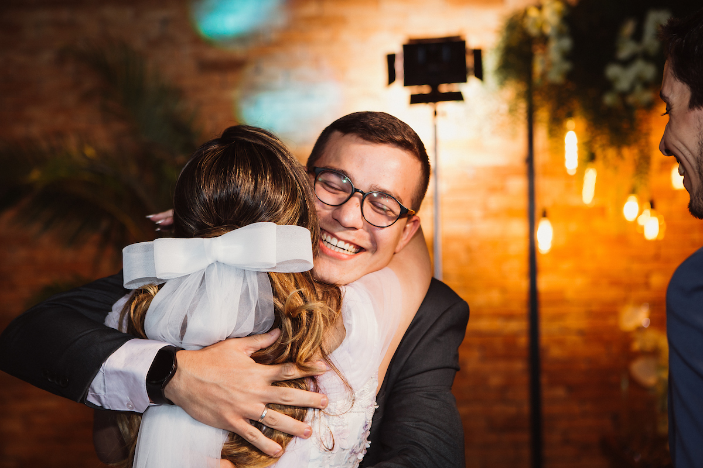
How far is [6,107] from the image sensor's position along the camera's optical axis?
3340mm

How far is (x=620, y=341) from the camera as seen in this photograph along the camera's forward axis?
328 cm

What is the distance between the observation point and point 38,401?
11.1 ft

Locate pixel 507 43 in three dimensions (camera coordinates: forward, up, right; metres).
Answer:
(3.06, 1.28, 1.04)

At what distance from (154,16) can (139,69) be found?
76cm

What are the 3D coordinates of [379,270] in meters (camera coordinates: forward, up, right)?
(1.34, -0.11, 0.08)

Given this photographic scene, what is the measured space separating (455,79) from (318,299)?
164 cm

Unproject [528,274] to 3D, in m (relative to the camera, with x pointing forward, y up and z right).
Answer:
(3.28, -0.29, 1.27)

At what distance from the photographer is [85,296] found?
1.21m

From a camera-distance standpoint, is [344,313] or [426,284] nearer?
[344,313]

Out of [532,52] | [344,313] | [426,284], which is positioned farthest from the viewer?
[532,52]

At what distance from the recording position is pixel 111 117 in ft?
10.9

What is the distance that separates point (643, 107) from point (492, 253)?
4.26 ft

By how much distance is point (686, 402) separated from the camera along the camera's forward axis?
852 mm

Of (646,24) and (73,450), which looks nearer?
(646,24)

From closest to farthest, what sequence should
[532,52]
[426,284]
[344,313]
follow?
[344,313] → [426,284] → [532,52]

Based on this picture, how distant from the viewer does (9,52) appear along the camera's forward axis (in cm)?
333

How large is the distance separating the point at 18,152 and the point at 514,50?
3.16 metres

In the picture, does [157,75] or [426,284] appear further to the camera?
[157,75]

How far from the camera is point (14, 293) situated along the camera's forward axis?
3379mm

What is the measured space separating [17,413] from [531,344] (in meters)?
3.81

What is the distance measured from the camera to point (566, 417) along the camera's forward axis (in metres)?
3.33

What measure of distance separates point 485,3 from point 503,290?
2.04 meters
